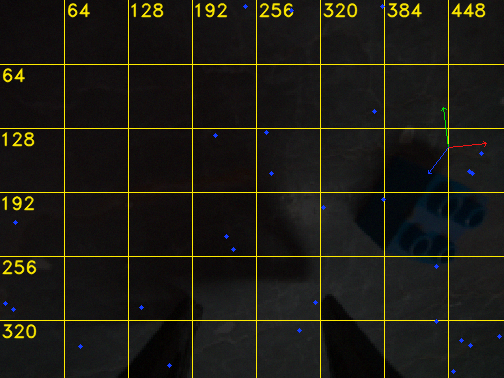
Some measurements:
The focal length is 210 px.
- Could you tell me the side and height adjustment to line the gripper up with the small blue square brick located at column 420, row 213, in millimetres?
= right: 57, up: 47
